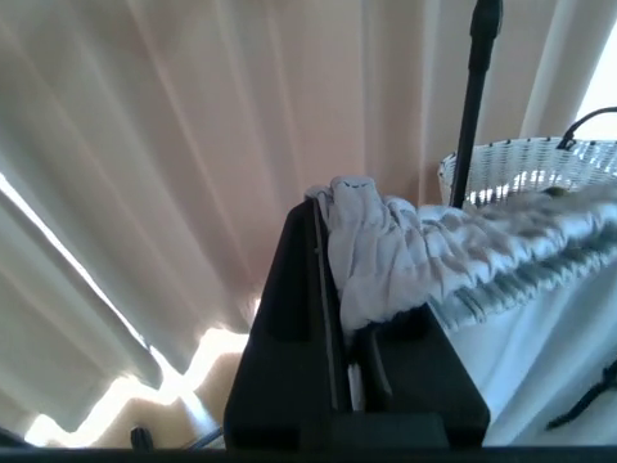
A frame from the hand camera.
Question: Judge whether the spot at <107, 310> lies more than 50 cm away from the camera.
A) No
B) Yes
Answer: B) Yes

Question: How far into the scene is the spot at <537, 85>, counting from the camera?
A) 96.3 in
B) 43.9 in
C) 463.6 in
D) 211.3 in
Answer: B) 43.9 in

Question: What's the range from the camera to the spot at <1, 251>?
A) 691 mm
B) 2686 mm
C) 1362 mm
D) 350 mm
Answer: A) 691 mm

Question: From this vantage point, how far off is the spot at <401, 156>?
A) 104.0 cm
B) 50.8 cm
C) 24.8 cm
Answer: A) 104.0 cm

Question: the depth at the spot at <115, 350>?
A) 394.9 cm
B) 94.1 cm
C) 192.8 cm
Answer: B) 94.1 cm

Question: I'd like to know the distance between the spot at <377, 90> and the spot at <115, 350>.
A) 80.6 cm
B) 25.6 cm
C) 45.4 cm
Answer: A) 80.6 cm

